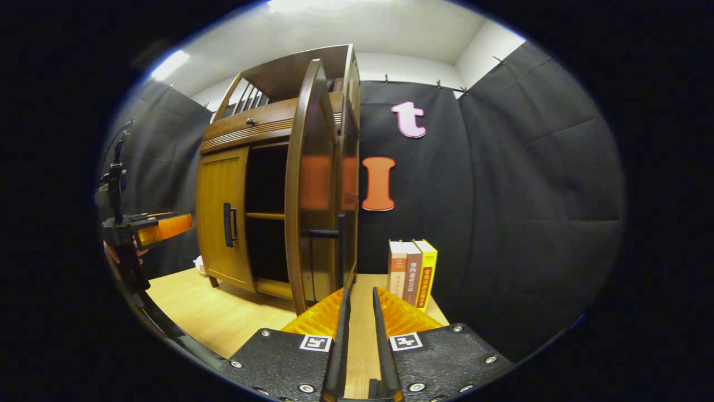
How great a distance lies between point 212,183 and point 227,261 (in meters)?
0.313

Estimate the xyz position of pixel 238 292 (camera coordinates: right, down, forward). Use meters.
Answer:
(-0.514, 0.423, 0.546)

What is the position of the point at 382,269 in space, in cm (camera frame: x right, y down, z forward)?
(13.8, 41.1, 93.7)

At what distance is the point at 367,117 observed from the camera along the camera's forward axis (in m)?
0.967

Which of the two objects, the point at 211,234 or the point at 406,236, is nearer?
the point at 211,234

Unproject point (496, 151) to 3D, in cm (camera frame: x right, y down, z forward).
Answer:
(71.7, -31.7, 68.1)

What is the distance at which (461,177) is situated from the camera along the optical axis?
0.882 meters

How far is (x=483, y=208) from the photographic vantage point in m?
0.793

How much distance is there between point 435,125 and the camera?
36.16 inches

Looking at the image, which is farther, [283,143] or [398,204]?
[398,204]

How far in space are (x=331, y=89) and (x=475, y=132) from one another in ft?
2.861

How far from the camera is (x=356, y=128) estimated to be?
64.0cm

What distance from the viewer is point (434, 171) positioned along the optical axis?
913 millimetres

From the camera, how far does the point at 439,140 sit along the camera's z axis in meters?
0.912

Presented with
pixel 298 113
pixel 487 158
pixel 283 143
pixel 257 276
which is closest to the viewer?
pixel 298 113

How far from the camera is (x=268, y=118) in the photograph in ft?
1.411

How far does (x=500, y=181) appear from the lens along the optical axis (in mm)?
669

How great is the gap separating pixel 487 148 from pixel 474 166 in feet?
0.521

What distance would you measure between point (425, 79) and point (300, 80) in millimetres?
1175

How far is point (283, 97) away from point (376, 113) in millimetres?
616

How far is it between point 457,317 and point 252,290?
3.667 ft

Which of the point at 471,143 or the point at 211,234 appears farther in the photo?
the point at 471,143

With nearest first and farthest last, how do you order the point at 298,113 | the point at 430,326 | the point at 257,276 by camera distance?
1. the point at 430,326
2. the point at 298,113
3. the point at 257,276
